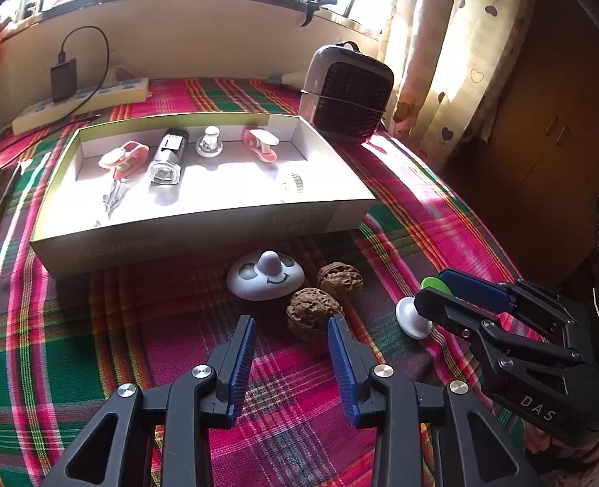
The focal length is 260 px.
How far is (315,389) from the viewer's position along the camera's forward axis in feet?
0.40

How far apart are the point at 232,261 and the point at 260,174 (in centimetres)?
10.4

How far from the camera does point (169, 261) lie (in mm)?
144

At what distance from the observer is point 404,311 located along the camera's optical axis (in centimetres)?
15.2

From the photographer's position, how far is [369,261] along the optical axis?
0.20 meters

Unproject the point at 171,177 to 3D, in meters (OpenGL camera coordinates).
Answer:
(-0.103, 0.055, -0.183)

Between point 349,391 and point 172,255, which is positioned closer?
point 349,391

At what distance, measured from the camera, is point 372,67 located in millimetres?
259

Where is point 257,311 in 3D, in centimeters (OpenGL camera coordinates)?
(-2.4, -3.9, -14.3)

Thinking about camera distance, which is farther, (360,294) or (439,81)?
(439,81)

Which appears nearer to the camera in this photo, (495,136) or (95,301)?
(95,301)

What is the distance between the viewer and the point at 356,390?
69mm

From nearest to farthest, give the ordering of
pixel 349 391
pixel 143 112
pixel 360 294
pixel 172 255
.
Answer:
pixel 349 391 < pixel 172 255 < pixel 360 294 < pixel 143 112

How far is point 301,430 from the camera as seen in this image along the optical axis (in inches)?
4.09

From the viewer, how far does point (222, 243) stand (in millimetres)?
157

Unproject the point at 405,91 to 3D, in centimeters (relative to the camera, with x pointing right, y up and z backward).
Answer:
(21.7, 31.1, -42.1)

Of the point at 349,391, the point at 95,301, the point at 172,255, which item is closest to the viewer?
the point at 349,391

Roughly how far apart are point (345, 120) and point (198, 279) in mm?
274

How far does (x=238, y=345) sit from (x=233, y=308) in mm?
50

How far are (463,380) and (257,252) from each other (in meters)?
0.18

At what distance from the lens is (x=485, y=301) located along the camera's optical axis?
135 mm

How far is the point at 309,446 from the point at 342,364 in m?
0.06

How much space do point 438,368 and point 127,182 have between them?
0.28m
